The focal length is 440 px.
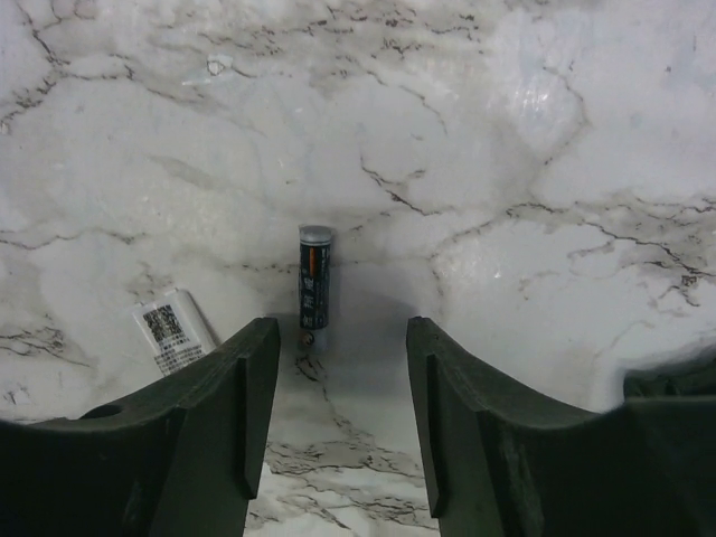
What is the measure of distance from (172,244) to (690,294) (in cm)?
18.0

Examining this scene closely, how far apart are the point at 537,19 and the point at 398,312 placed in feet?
0.321

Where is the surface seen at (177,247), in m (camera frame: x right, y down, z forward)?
(-0.059, -0.007, 0.142)

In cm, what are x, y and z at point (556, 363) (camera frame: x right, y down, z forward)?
(7.3, 3.4, 16.3)

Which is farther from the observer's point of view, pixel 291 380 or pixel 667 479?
pixel 291 380

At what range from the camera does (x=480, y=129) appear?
13.3 cm

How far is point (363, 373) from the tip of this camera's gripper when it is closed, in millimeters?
22

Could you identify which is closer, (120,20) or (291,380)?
(120,20)

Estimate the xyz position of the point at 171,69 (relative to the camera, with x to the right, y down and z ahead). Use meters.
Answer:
(-0.054, -0.057, 0.124)

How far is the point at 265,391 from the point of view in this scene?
12.4 cm

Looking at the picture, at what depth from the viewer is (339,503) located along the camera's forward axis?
0.182 metres

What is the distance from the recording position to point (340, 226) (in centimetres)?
14.2

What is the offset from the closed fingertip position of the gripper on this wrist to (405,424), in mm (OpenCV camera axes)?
(23, 40, 21)

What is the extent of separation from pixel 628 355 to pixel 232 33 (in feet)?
0.565

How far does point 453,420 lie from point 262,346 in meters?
0.059

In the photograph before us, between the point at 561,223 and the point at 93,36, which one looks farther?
the point at 561,223

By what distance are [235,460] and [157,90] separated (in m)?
0.103

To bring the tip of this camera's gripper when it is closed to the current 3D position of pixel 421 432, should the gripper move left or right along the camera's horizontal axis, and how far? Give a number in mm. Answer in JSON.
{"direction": "right", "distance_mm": 23}

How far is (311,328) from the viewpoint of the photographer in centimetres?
15.0

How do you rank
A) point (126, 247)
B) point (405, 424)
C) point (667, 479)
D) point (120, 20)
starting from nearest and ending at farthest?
point (667, 479)
point (120, 20)
point (126, 247)
point (405, 424)

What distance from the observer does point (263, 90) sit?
0.415ft

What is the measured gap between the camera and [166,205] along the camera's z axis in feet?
0.449

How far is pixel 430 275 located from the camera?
14.9cm

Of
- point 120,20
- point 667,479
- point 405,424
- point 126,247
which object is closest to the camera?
point 667,479

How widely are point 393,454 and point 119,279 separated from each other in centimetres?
12.1

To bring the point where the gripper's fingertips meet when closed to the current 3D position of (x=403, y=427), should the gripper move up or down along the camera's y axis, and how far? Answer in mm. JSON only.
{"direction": "down", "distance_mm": 41}

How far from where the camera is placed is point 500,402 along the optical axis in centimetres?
7.6
